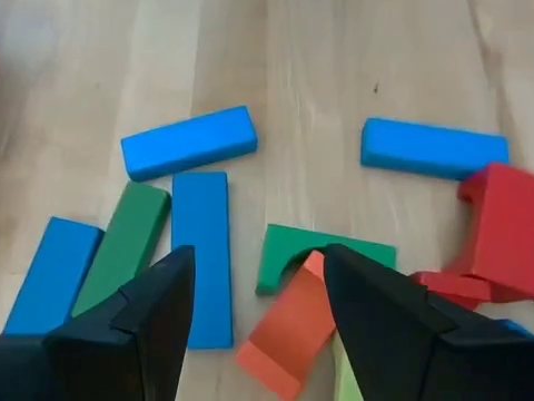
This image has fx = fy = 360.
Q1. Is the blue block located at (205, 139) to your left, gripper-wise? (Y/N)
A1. Y.

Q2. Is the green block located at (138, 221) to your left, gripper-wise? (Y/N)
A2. Y.

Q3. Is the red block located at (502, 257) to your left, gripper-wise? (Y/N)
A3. N.

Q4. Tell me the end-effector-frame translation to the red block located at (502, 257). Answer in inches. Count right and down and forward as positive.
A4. 4.5, 0.9, 1.9

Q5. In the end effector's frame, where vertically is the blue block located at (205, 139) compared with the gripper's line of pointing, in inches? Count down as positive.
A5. -0.8

